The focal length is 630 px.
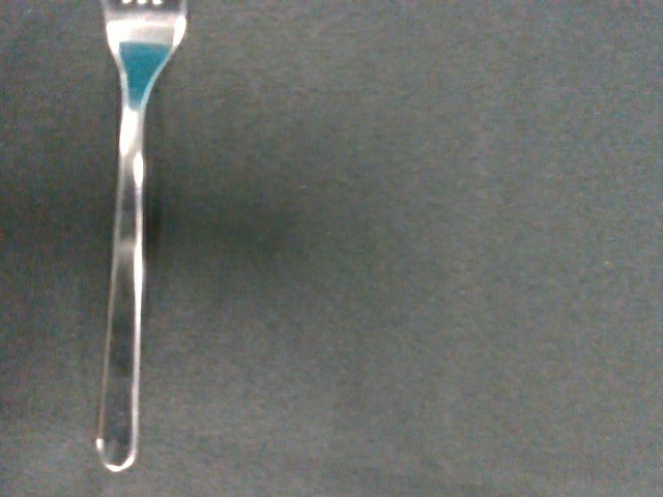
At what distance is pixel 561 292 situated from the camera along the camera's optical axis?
0.212 metres

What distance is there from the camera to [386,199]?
0.213 m

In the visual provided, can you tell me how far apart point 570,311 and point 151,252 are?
0.467ft

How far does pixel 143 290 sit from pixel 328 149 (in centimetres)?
7.9

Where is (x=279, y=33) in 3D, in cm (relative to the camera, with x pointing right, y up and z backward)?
(-1.8, 7.3, -21.4)

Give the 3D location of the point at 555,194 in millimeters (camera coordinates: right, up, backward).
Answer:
(75, 19, -213)

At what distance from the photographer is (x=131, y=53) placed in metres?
0.213

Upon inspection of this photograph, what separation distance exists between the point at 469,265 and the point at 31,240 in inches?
5.85

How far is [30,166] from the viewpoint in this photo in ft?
0.707

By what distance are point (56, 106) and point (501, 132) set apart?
151 mm

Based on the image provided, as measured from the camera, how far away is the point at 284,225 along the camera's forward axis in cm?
21.4

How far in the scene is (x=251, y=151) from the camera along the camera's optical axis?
0.703ft

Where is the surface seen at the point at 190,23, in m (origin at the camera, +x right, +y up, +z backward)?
(-0.048, 0.077, -0.215)

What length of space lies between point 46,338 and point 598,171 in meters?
0.194

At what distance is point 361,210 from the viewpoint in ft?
0.700

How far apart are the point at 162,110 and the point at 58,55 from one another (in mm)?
40

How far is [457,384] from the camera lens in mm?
213

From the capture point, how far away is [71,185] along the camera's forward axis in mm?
215
